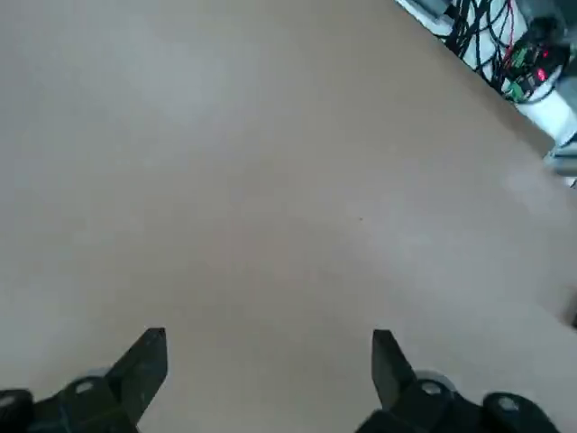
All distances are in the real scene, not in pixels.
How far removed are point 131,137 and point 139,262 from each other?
7.69 inches

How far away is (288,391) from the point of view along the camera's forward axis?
0.612 metres

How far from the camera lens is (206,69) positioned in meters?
0.528

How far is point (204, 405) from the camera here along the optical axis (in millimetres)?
603

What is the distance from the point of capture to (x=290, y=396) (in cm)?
61.4

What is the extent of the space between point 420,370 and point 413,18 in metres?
0.592

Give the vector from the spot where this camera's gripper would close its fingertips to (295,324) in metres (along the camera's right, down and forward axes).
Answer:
(0.017, 0.124, 0.439)

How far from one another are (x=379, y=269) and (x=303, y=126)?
0.268 meters

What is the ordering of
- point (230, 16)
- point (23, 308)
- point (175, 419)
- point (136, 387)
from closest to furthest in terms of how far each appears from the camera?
point (136, 387)
point (230, 16)
point (23, 308)
point (175, 419)

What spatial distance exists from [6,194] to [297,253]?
0.455m

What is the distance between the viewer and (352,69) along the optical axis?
0.544m

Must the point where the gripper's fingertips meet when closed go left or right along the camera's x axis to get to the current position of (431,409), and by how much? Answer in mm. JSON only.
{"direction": "right", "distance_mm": 44}

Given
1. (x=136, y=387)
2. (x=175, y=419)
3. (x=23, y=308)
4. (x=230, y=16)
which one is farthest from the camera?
(x=175, y=419)

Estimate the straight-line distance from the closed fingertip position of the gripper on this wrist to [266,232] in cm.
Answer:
41.6

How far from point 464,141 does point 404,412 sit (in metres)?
0.582

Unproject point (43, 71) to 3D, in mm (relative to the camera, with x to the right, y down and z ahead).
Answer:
(-361, -220, 509)

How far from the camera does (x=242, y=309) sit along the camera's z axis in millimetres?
584

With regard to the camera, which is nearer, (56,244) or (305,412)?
(56,244)

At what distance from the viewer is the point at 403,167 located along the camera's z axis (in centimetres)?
57.2

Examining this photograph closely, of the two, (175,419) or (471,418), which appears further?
(175,419)

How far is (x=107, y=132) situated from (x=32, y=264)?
24.2 cm

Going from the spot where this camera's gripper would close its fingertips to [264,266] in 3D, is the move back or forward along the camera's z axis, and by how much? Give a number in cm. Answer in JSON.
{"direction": "forward", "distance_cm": 42.1}

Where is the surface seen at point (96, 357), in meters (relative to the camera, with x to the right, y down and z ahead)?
(-0.322, 0.226, 0.576)

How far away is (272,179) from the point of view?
55.9cm

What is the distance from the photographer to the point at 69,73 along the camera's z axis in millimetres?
512

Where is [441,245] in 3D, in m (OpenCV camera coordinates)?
(0.258, 0.042, 0.595)

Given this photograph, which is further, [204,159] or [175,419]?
[175,419]
